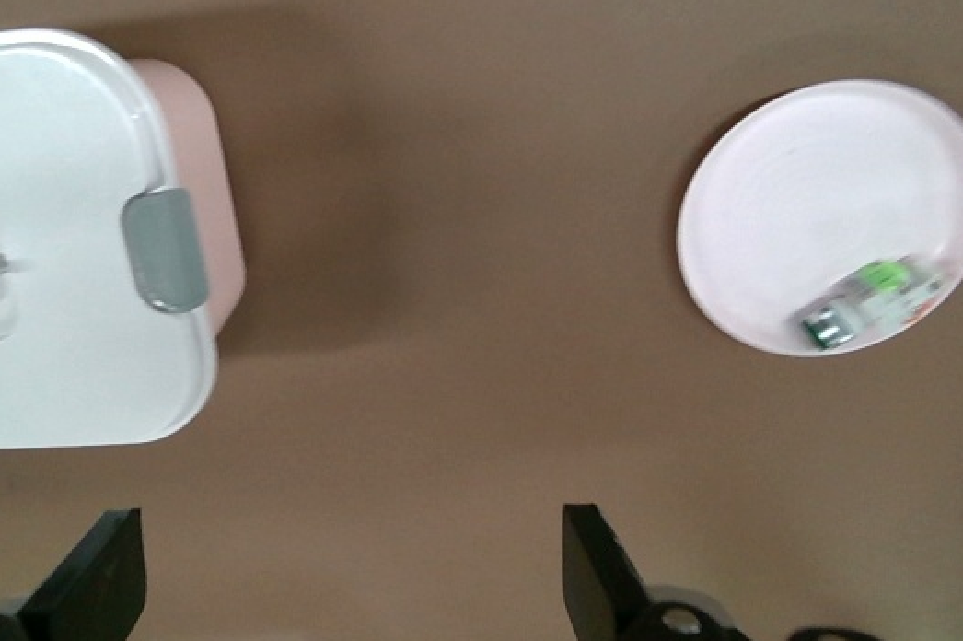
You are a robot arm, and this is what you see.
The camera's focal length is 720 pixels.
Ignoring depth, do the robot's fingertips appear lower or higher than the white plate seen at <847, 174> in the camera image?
Lower.
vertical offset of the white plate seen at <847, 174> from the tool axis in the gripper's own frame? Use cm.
Up by 8 cm.
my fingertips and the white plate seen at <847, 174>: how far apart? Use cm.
44 cm.
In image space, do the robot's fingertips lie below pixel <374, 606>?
No.
